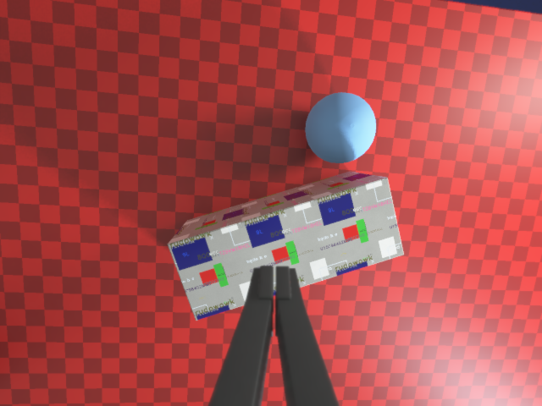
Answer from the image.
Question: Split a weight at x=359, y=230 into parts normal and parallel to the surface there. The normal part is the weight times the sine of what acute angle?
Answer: 90°

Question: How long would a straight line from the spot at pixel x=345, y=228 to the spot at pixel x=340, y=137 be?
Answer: 8.0cm

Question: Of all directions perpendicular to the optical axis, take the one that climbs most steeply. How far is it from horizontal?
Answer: 11°

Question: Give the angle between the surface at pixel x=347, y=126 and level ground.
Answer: 7°

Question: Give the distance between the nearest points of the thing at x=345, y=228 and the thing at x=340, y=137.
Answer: 1.5cm

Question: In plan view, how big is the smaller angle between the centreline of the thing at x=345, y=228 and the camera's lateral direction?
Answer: 16°

